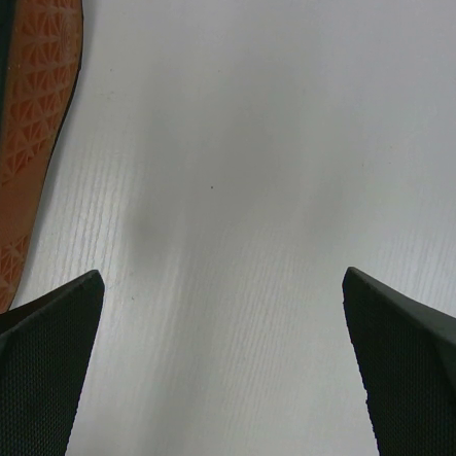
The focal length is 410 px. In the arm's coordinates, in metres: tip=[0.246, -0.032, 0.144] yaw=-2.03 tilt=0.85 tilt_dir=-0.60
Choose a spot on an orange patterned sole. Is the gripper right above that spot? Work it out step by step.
Orange patterned sole: pixel (47, 29)
Going straight down, the gripper lands at: (191, 247)
Offset right in the picture ≈ -0.076 m
Offset up in the picture ≈ 0.118 m
Picture right, in the arm's axes = (cos(yaw), sin(yaw)) = (cos(-2.03), sin(-2.03)) = (-0.443, -0.896)
Picture up, in the arm's axes = (-sin(yaw), cos(yaw)) = (0.896, -0.443)
Move = offset right × picture right + offset up × picture up = -0.076 × (-0.443, -0.896) + 0.118 × (0.896, -0.443) = (0.139, 0.016) m
Target = tip + move = (0.246, -0.032) + (0.139, 0.016) = (0.385, -0.016) m
Length of the move = √(0.139² + 0.016²) = 0.140 m
Lined up (within 0.02 m)? 0.140 ≥ 0.02, so no
